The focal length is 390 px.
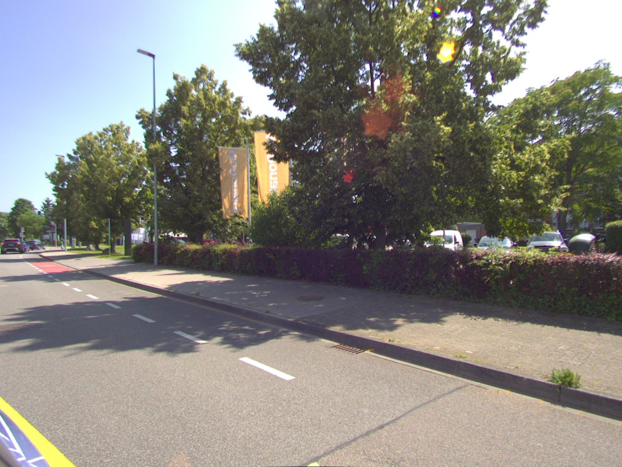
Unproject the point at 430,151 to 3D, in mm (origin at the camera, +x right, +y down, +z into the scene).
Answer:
(2488, -1657, 8093)

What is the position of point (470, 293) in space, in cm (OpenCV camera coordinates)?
(308, 112, 750)

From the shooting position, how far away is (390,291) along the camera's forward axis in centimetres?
877

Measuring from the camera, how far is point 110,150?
30.8 metres

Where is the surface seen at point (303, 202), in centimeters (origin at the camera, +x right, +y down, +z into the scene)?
(-27, -101, 1322)

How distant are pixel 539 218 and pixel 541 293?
464 cm

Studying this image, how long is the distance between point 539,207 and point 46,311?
11953 millimetres

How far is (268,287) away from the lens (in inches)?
399

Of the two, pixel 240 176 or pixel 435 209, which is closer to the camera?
pixel 435 209

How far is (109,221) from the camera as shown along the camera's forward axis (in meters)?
32.8

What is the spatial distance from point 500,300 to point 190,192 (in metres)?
17.7

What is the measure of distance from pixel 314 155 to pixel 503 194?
494 cm

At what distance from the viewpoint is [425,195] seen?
903 centimetres

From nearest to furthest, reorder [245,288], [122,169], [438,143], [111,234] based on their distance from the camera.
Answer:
[438,143], [245,288], [122,169], [111,234]

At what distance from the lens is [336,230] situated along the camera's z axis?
13.5 metres

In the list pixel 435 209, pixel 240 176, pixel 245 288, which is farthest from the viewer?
pixel 240 176

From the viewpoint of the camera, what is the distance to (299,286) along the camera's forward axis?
1007cm

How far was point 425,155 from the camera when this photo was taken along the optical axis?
8170 mm

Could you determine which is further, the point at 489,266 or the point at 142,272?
the point at 142,272

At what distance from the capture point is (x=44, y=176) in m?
31.4

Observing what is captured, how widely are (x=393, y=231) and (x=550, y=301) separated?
732cm

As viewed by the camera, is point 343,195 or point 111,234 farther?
point 111,234

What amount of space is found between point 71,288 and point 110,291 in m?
1.64
